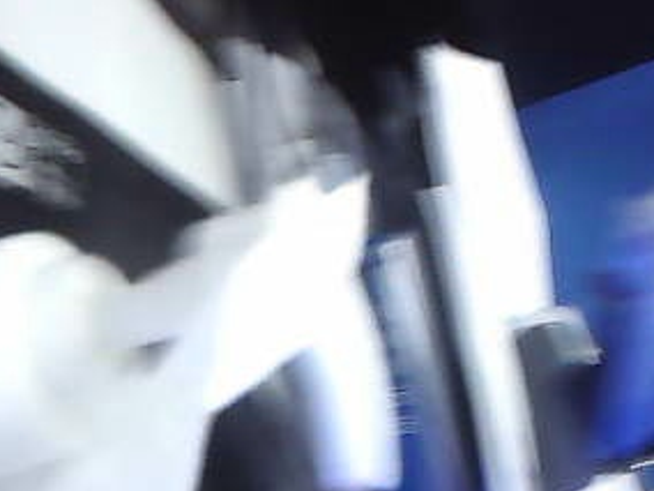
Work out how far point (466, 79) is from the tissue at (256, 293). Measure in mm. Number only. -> 556
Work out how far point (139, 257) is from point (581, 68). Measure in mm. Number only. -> 428
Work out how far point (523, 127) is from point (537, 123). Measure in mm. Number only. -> 11
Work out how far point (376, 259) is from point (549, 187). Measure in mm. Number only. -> 278
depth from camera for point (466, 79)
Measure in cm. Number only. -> 65.7
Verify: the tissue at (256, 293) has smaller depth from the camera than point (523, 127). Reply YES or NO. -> YES.
